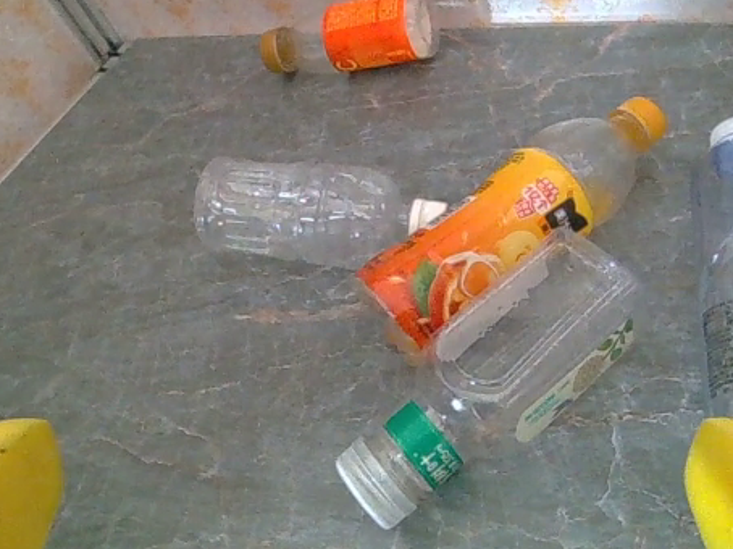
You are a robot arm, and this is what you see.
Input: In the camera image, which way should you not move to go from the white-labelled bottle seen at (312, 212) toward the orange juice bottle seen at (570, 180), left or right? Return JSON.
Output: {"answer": "left"}
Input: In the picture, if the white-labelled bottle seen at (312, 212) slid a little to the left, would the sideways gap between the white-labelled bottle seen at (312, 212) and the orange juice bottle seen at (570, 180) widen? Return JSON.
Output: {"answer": "yes"}
